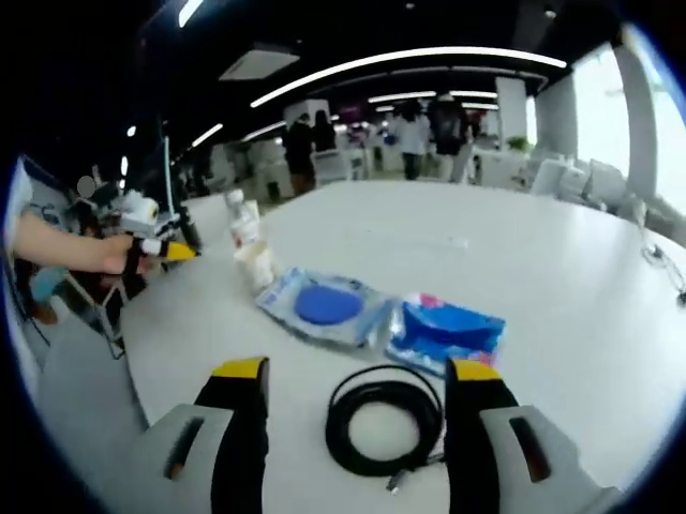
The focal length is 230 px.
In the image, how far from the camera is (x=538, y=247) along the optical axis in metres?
0.384

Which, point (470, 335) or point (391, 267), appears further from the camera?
point (391, 267)

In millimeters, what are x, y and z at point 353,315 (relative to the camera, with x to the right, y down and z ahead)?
(0, 73, 300)

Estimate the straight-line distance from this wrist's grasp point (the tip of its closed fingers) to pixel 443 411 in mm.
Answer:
122

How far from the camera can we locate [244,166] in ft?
14.464

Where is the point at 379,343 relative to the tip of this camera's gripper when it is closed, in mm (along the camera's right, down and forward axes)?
(21, 46, 137)

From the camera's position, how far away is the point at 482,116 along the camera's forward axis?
379.0 centimetres

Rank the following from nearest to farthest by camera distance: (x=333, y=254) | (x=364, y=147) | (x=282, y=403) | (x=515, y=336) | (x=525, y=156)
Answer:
(x=282, y=403)
(x=515, y=336)
(x=333, y=254)
(x=525, y=156)
(x=364, y=147)

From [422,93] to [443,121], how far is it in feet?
10.571

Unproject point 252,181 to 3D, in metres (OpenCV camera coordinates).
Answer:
(-2.203, -1.737, 4.392)

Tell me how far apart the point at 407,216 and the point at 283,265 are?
35.8 cm

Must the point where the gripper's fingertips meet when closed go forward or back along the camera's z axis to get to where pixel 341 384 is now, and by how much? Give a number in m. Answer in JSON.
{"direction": "forward", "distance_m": 0.086}

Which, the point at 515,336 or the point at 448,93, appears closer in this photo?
the point at 515,336

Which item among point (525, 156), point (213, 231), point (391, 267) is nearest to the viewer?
point (391, 267)

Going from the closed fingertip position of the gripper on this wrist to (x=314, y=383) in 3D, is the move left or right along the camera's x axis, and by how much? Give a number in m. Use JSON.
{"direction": "left", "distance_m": 0.054}

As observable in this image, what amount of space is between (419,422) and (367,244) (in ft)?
1.242

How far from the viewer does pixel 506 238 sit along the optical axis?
439mm

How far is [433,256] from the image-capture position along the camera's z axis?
0.416m

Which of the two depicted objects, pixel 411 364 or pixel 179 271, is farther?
pixel 179 271

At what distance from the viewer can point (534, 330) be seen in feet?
0.727

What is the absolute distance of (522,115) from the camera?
3.192 metres

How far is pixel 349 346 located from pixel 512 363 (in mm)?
201

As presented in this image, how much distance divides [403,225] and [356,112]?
10.580ft

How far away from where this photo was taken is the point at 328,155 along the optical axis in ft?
8.648

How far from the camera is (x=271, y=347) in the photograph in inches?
10.80

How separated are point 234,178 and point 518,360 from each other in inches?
211.25

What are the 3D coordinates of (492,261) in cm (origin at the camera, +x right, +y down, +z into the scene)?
(26.2, 0.2, 37.2)
